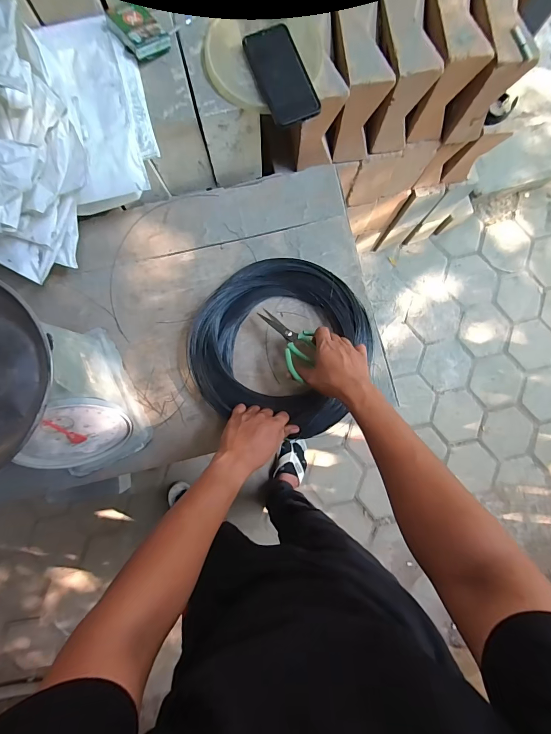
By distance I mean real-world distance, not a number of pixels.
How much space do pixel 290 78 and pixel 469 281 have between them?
118.4cm

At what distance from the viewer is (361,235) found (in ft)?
4.077

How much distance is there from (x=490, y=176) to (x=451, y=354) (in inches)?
28.27

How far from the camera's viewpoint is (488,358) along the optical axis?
1.420m

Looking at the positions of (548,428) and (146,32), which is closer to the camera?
(146,32)

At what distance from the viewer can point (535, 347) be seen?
142.8cm

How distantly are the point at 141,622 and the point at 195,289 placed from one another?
1.782ft

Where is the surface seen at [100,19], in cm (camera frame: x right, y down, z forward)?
(-28.8, -57.1, 57.7)

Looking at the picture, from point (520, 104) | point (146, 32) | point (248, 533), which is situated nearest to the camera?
point (146, 32)

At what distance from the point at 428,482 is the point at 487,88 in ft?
2.442

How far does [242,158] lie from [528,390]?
1403 millimetres

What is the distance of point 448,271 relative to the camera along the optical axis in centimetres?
143.1

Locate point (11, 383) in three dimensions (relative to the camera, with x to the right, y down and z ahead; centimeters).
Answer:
(-32.8, 2.0, 43.7)

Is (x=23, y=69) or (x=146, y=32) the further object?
(x=146, y=32)

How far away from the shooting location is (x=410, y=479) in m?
0.386

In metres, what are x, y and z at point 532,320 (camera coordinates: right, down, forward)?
(1.057, -0.190, 1.446)

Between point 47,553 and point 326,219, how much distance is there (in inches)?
60.07

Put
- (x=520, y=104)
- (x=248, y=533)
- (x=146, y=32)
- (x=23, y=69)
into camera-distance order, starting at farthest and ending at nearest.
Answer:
(x=520, y=104)
(x=248, y=533)
(x=146, y=32)
(x=23, y=69)

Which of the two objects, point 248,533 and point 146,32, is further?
point 248,533

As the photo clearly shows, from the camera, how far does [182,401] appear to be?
680 mm

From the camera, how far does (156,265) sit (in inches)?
27.64

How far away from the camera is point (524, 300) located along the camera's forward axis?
1.438 meters

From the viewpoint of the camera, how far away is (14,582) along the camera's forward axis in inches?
52.79
